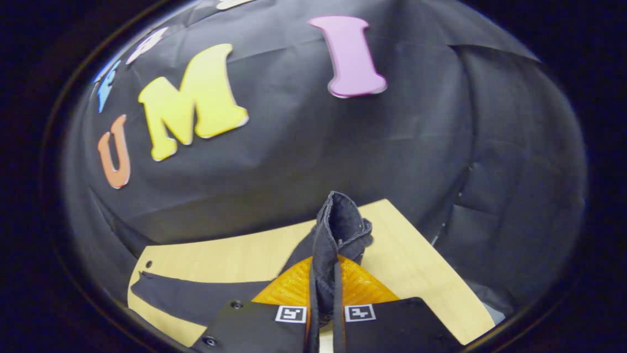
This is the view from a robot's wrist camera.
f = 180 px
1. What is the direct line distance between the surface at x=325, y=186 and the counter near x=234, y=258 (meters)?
0.364 m.
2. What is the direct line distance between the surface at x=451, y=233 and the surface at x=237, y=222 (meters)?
0.950 m.
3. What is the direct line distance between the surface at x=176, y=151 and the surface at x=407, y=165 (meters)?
0.704 m.
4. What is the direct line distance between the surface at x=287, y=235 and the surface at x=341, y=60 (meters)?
0.566 m.
